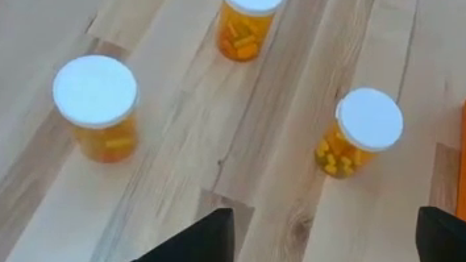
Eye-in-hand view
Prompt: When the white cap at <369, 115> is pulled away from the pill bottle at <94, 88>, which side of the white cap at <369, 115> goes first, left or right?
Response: right

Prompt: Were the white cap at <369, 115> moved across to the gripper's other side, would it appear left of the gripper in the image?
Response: yes

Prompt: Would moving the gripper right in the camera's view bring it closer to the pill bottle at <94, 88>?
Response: no

